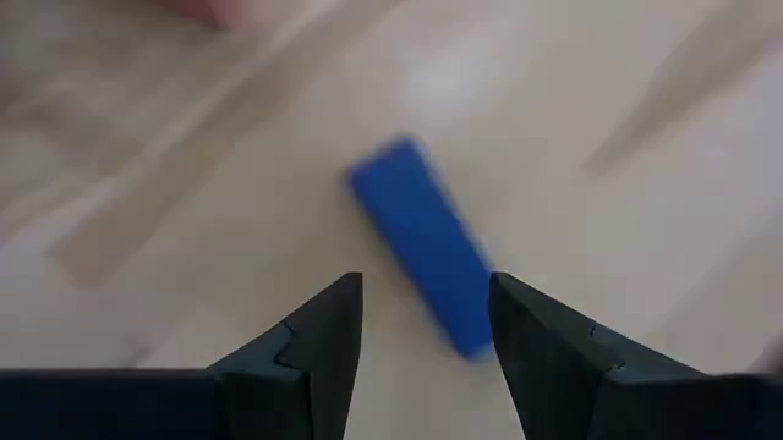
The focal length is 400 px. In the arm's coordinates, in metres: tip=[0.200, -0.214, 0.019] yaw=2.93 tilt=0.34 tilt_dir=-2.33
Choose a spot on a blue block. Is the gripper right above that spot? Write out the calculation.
Blue block: at (400, 194)
Spot straight below the gripper: (415, 279)
Offset right in the image ≈ -0.006 m
Offset up in the image ≈ 0.026 m
Image right, in the arm's axes = (cos(yaw), sin(yaw)) = (cos(2.93), sin(2.93)) = (-0.978, 0.210)
Image up, in the arm's axes = (-sin(yaw), cos(yaw)) = (-0.210, -0.978)
Move = offset right · image right + offset up · image up = -0.006 · (-0.978, 0.210) + 0.026 · (-0.210, -0.978) = (0.000, -0.027) m
Target = tip + move = (0.200, -0.214) + (0.000, -0.027) = (0.200, -0.241) m
Distance to move = √(0.000² + (-0.027)²) = 0.027 m
Lined up (within 0.02 m)? 0.027 ≥ 0.02, so no
